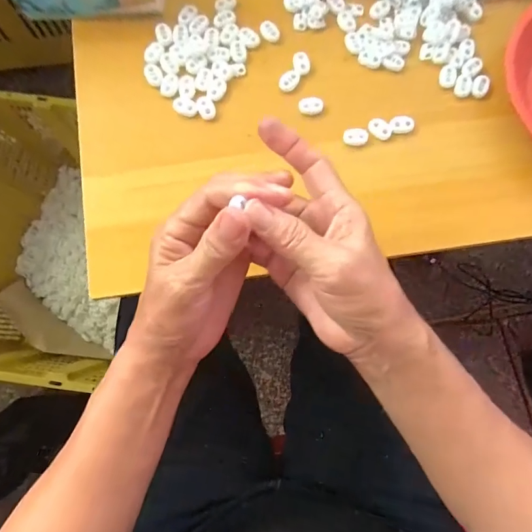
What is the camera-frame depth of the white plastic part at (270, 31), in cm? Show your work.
Edges: (269, 20), (269, 42)
Physical size across the view ≈ 2.2 cm
Size in pixels = 42 - 20 = 22 px
Focal length ≈ 390 px
Depth = focal length × physical size / size in pixels = 390 × 2.2 / 22 = 39.0 cm
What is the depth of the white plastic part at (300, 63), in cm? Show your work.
Edges: (302, 51), (302, 75)
Physical size across the view ≈ 2.3 cm
Size in pixels = 75 - 51 = 24 px
Depth = focal length × physical size / size in pixels = 390 × 2.3 / 24 = 37.4 cm
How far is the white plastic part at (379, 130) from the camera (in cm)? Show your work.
Edges: (367, 129), (392, 129)
Physical size across the view ≈ 2.3 cm
Size in pixels = 392 - 367 = 25 px
Depth = focal length × physical size / size in pixels = 390 × 2.3 / 25 = 35.9 cm
